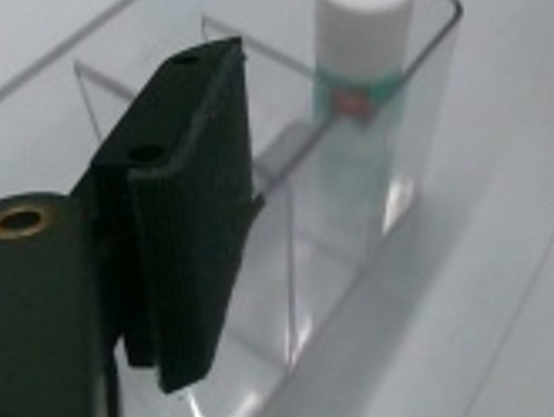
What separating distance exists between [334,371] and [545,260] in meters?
0.08

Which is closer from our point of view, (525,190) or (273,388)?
(273,388)

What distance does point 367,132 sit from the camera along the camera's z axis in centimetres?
17.6

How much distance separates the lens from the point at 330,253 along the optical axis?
212 mm

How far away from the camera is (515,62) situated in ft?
0.99

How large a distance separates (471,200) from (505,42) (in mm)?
91

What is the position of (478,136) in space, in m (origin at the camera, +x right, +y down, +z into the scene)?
(0.080, -0.028, 0.279)

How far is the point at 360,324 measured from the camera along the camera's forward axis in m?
0.23

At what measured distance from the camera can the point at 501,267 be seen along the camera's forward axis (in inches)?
9.64

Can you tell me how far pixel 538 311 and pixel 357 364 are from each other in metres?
0.06

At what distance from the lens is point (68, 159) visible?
183mm

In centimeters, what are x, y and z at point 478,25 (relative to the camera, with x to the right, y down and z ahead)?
(9.1, -8.3, 31.9)

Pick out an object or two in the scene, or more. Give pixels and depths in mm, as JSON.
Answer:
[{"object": "small white-capped bottle", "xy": [360, 68], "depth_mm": 192}]

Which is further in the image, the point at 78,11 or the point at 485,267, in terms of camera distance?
the point at 78,11

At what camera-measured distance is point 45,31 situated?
322 millimetres

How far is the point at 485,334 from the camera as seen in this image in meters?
0.23

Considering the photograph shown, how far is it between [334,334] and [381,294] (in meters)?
0.02

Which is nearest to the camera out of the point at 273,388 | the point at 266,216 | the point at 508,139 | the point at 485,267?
the point at 266,216
